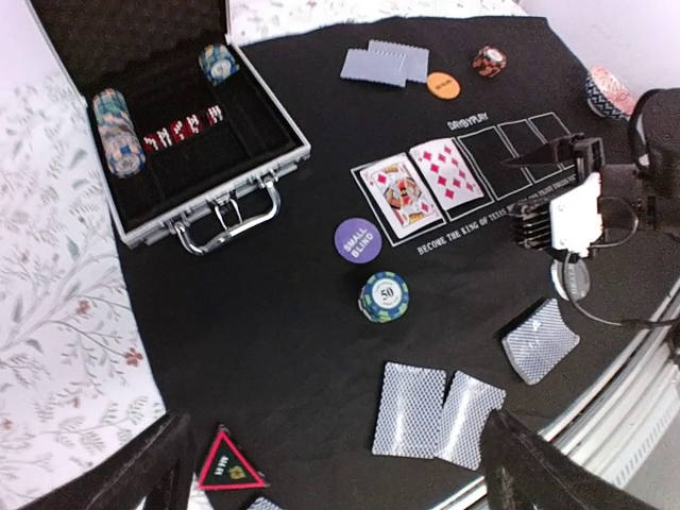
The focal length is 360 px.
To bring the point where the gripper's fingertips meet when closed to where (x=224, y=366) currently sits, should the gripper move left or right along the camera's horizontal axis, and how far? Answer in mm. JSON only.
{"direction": "left", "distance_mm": 100}

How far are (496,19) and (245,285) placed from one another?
0.68m

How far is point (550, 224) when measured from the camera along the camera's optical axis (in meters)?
0.23

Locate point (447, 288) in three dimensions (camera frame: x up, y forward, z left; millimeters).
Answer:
(-38, 355, -112)

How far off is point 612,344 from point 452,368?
0.24 metres

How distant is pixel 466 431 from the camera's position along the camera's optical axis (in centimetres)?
30.4

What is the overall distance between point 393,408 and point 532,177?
13.42 inches

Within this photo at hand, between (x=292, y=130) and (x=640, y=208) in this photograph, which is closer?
(x=640, y=208)

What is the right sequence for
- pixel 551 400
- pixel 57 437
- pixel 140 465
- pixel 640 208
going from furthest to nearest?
pixel 551 400, pixel 57 437, pixel 640 208, pixel 140 465

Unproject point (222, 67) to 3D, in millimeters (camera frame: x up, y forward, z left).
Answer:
(216, 376, 135)

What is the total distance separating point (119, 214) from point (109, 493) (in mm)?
308

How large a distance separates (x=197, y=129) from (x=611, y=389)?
0.59 metres

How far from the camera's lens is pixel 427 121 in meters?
0.43

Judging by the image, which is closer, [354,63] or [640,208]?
[640,208]

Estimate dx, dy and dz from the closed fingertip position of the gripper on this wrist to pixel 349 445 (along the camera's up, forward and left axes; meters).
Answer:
(-0.120, 0.195, -0.010)

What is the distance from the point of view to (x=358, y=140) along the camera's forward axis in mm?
402

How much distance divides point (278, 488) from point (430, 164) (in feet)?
1.21

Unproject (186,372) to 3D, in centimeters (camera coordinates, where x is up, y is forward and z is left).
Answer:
(-10.8, 29.1, 13.4)

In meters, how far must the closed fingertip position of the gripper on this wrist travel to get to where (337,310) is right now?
0.24

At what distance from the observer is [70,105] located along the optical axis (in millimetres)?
368

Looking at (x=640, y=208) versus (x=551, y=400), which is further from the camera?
(x=551, y=400)

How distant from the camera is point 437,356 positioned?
329 mm

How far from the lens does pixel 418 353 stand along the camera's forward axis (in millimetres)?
327

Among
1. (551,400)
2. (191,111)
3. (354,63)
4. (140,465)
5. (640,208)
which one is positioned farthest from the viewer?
(354,63)

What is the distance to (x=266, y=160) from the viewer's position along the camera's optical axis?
33.7 centimetres

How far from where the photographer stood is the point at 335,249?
1.152 ft

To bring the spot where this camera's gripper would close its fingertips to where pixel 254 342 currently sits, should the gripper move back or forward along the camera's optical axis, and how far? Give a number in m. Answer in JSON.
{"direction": "forward", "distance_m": 0.216}
